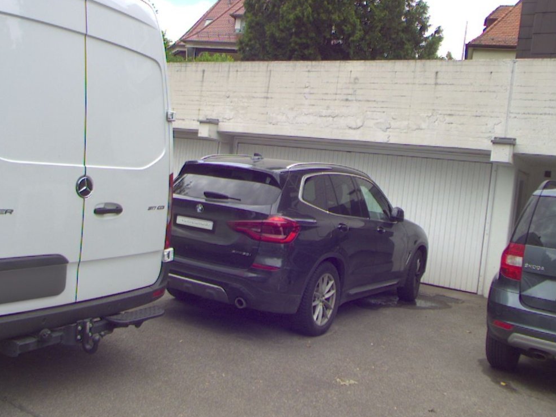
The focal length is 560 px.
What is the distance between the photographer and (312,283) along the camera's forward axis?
516 centimetres

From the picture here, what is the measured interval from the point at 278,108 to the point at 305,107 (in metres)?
0.58

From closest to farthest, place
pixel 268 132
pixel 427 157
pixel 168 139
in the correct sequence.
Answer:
pixel 168 139 < pixel 427 157 < pixel 268 132

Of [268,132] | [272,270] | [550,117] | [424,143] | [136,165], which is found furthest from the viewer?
[268,132]

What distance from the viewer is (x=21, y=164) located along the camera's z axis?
3.07 meters

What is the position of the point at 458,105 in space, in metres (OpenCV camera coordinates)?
(2.75, -1.51, 8.51)

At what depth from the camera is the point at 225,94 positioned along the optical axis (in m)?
10.7

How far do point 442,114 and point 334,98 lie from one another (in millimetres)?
1875

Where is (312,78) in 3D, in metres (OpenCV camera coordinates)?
(0.61, -2.20, 9.78)

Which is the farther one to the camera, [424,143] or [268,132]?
[268,132]

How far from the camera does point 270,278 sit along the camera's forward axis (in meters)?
4.77

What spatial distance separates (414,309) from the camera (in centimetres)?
740

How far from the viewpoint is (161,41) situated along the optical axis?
4087mm

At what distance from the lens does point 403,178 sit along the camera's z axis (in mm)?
9580

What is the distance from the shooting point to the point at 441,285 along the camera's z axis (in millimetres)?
9213

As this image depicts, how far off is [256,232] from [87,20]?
2186mm

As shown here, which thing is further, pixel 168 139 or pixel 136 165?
pixel 168 139

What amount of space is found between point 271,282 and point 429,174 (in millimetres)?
5317

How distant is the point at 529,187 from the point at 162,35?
8.08 meters

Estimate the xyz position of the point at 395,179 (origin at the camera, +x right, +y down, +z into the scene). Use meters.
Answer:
(2.02, -0.47, 9.65)

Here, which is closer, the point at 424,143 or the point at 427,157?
the point at 424,143

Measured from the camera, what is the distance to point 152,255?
13.4ft

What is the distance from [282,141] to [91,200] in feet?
24.6
